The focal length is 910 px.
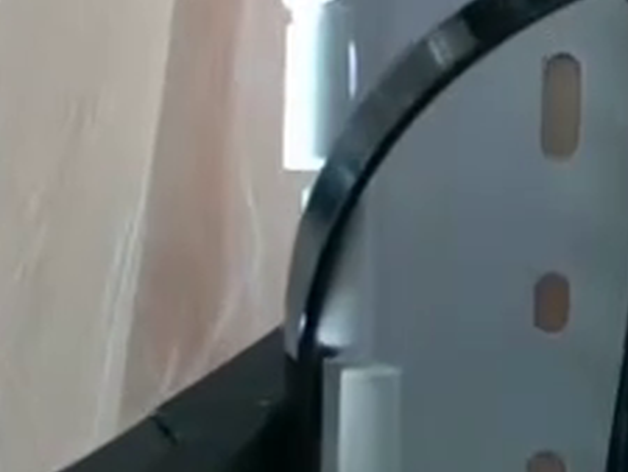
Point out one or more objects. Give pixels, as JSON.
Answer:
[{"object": "channel", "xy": [559, 99]}, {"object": "black ziptie", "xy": [459, 57]}]

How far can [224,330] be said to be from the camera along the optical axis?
0.444ft

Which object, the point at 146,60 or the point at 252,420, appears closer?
the point at 252,420

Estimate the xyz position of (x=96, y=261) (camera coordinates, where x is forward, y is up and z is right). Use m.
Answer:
(0.141, -0.003, -0.031)

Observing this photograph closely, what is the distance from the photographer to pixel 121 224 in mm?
140

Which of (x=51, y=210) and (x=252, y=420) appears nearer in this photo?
(x=252, y=420)

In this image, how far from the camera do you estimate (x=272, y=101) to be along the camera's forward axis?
0.135 metres

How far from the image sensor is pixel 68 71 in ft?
0.472

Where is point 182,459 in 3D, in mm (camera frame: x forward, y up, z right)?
(71, -17, -9)

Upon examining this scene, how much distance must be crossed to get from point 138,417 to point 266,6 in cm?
6.3

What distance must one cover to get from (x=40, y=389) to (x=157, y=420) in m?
0.071

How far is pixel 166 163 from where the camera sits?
0.139 meters

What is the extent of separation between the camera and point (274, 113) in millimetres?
135

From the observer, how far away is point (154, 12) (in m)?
0.140

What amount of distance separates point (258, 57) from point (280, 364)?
61 mm

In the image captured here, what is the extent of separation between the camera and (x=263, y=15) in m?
0.136

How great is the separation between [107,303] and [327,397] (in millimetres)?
61
